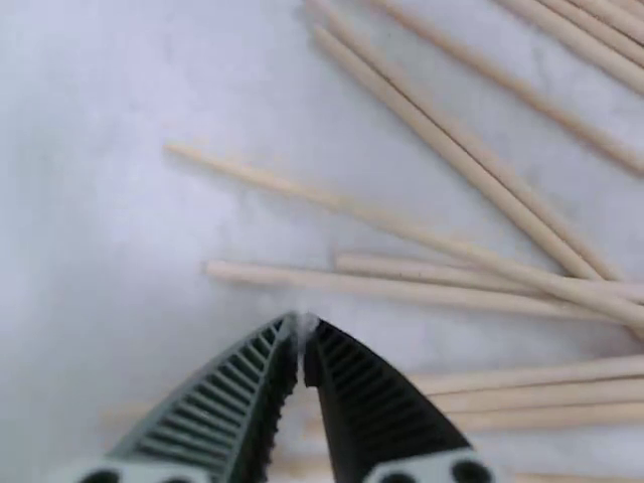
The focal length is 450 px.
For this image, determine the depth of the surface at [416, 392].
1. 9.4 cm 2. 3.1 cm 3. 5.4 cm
1
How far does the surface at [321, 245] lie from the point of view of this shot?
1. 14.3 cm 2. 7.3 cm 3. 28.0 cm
1
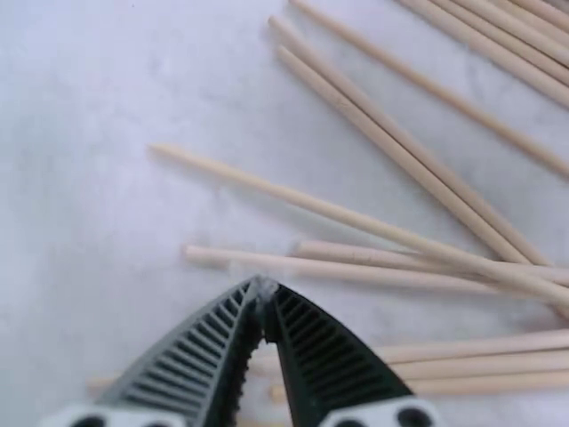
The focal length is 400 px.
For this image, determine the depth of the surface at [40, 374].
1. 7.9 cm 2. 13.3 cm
2
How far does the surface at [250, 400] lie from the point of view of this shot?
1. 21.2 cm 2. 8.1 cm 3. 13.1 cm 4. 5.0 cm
3
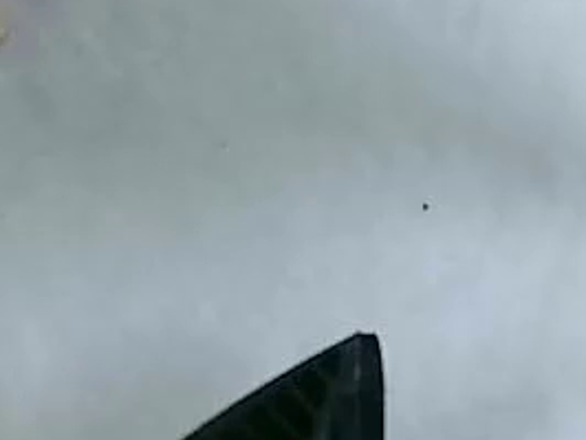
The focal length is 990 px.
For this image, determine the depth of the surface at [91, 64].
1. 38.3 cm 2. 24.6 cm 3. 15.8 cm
3
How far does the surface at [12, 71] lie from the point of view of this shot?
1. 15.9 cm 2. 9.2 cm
1
